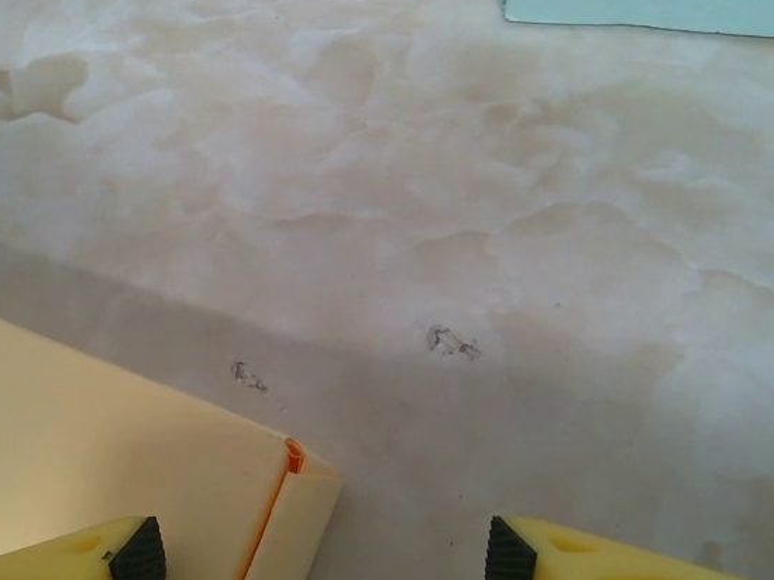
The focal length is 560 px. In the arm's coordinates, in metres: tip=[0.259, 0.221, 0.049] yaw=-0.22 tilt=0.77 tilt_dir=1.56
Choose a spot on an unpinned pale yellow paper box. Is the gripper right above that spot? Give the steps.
Unpinned pale yellow paper box: at (14, 442)
Where the gripper would land: (358, 534)
Gap right in the image ~ -0.066 m
Gap up in the image ~ 0.019 m
Image right, in the arm's axes = (cos(yaw), sin(yaw)) = (cos(-0.22), sin(-0.22)) = (0.976, -0.218)
Image up, in the arm's axes = (-sin(yaw), cos(yaw)) = (0.218, 0.976)
Move = gap right * image right + gap up * image up = -0.066 * (0.976, -0.218) + 0.019 * (0.218, 0.976) = (-0.060, 0.033) m
Target = tip + move = (0.259, 0.221) + (-0.060, 0.033) = (0.199, 0.254) m
Distance to move = sqrt((-0.060)**2 + 0.033**2) = 0.068 m
Lined up (within 0.02 m)? 0.068 >= 0.02, so no
